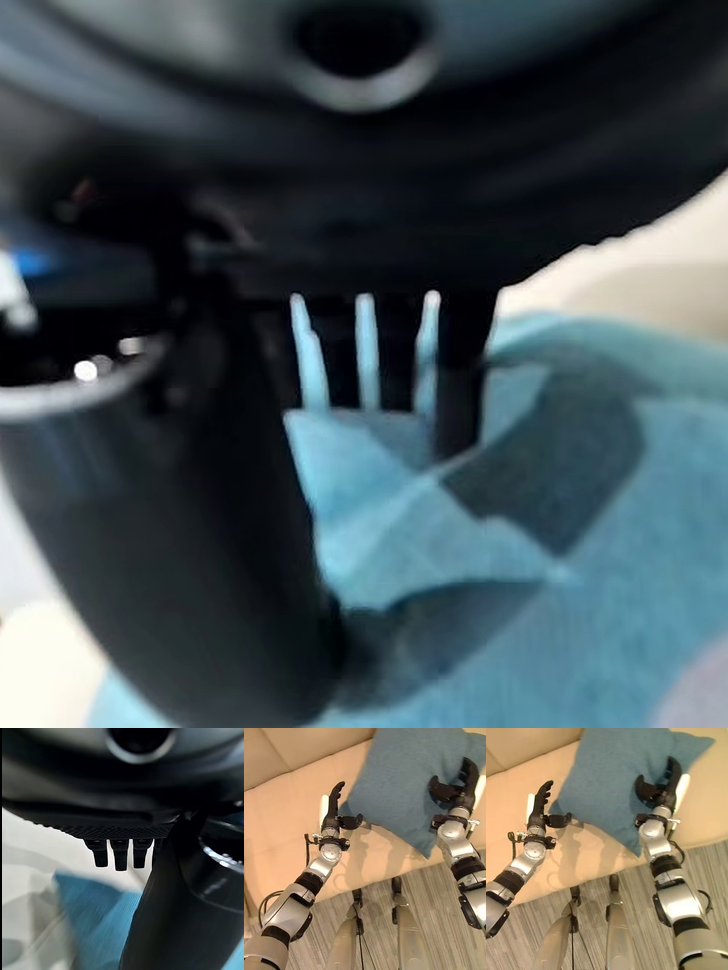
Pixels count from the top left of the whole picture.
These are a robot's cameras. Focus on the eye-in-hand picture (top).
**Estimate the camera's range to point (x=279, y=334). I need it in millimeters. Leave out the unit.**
114

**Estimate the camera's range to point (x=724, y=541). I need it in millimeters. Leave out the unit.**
96

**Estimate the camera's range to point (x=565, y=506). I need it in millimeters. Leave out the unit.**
104

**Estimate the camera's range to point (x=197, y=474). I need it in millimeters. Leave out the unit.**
64

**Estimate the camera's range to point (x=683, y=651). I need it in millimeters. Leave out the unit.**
86

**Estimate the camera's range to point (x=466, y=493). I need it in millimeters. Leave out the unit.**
112

